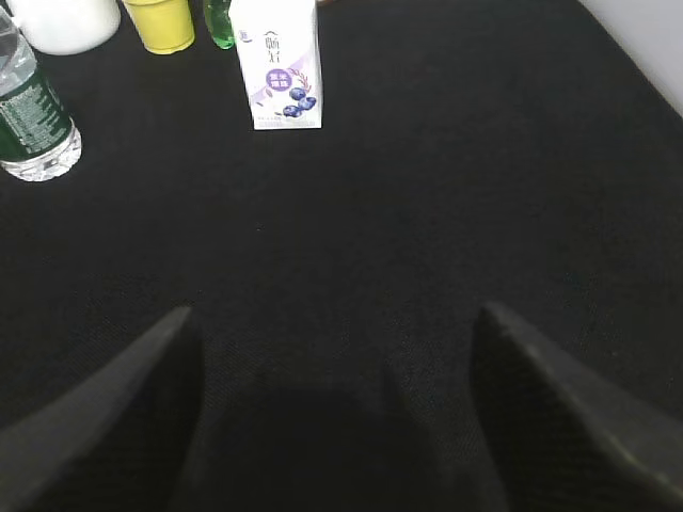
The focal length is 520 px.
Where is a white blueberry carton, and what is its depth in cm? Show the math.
Position in the image: (278, 65)
Edges: (240, 67), (321, 61)
Apparent size = √((321 − 240)² + (67 − 61)²) = 81 px
Actual size ≈ 5.6 cm
Distance = focal length × actual size / apparent size = 520 × 5.6 / 81 = 36.0 cm
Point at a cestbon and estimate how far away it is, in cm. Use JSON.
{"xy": [30, 127], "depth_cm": 34.4}
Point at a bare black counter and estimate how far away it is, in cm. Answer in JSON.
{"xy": [448, 191], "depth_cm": 35.5}
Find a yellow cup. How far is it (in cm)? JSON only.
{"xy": [160, 22], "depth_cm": 44.7}
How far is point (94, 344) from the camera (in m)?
0.299
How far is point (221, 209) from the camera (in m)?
0.354
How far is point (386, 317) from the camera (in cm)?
30.1
